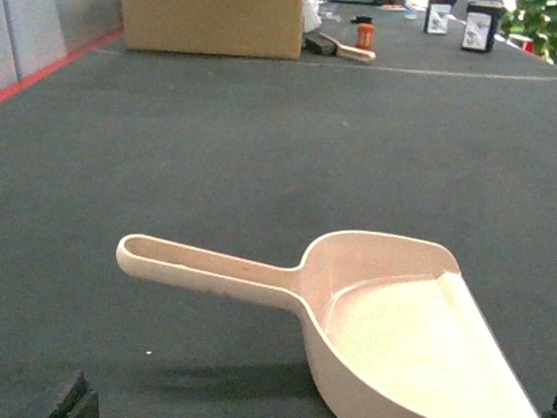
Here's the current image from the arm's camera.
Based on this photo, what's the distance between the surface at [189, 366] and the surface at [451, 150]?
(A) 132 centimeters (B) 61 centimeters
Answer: B
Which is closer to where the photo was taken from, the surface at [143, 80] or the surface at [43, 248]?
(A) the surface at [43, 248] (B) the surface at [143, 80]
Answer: A
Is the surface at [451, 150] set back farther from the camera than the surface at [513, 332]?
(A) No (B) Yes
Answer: B
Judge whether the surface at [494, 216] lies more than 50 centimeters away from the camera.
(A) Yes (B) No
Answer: A
